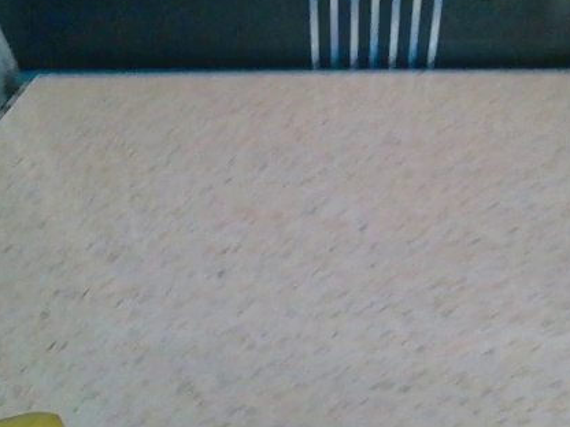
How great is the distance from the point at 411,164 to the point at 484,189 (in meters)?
0.056

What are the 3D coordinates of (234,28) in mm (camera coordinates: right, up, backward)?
(-46, 173, -518)

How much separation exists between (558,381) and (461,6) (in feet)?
1.157

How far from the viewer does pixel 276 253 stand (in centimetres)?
33.6

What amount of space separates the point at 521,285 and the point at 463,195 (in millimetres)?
84

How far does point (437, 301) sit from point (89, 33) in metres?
0.430

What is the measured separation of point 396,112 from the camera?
1.455 ft

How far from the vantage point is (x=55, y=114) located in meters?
0.482

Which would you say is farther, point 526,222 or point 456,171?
point 456,171

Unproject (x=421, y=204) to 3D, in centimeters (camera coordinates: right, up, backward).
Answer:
(9.3, 0.6, -35.9)

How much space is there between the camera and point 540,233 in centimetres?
33.0

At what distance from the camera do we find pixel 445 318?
0.288 meters

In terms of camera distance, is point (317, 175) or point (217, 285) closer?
point (217, 285)

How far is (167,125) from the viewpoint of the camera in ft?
1.491

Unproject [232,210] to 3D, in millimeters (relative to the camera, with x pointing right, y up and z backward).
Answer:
(-35, 2, -370)

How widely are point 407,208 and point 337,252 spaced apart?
6.2cm

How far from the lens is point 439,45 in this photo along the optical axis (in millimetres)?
504

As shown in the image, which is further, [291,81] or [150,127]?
[291,81]

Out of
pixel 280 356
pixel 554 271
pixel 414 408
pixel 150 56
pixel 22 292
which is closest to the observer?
pixel 414 408

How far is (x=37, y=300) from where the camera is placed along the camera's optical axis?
12.78 inches

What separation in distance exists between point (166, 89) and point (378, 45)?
0.201 m

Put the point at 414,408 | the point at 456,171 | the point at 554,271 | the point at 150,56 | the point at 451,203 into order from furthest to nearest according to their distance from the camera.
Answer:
1. the point at 150,56
2. the point at 456,171
3. the point at 451,203
4. the point at 554,271
5. the point at 414,408

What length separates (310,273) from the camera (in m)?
0.322
